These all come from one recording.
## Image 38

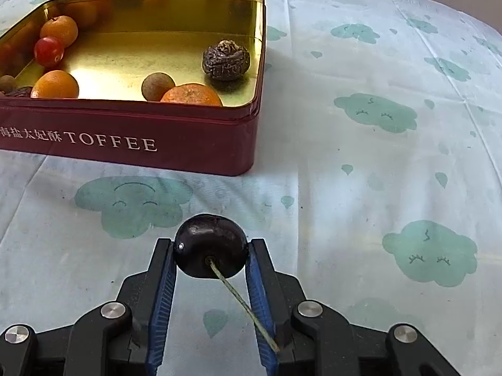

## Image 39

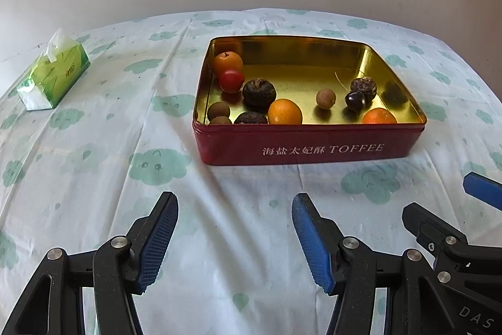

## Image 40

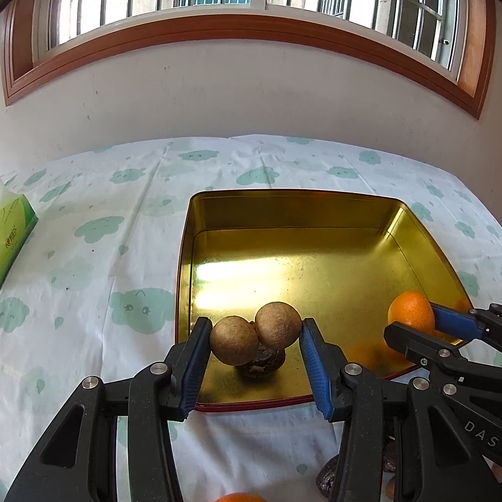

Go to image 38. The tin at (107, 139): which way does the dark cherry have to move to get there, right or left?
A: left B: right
A
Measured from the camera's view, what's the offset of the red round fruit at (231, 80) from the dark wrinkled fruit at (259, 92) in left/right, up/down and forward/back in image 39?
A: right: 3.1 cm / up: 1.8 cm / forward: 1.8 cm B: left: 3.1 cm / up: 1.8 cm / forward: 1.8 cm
B
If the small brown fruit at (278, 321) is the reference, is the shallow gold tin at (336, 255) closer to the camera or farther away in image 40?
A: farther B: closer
A
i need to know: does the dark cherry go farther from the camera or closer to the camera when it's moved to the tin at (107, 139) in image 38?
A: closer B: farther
B
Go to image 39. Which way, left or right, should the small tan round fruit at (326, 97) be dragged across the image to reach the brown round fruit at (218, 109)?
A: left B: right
A
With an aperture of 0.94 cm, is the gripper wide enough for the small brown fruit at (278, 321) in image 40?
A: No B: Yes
A
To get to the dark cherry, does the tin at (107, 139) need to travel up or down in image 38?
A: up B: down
B
